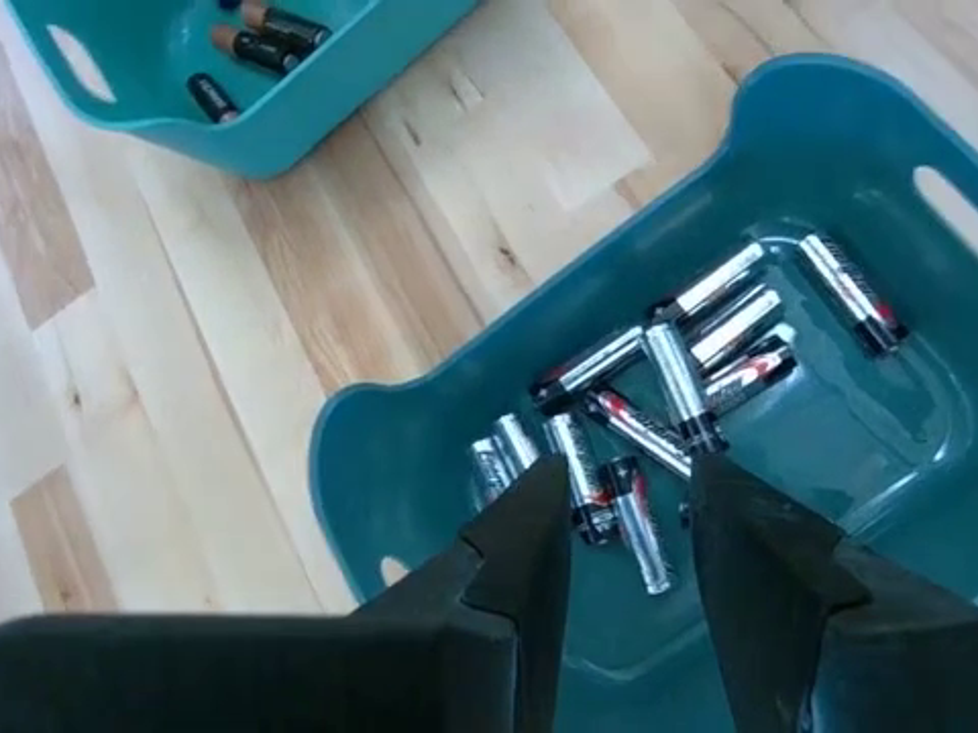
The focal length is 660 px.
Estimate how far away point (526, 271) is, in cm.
27.7
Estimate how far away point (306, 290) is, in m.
0.303
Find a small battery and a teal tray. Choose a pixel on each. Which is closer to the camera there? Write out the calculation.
Small battery: pixel (620, 475), depth: about 24.2 cm
Teal tray: pixel (976, 446), depth: about 21.8 cm
Depths: 21.8 < 24.2
Closer to the camera: teal tray
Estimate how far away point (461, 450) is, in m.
0.256
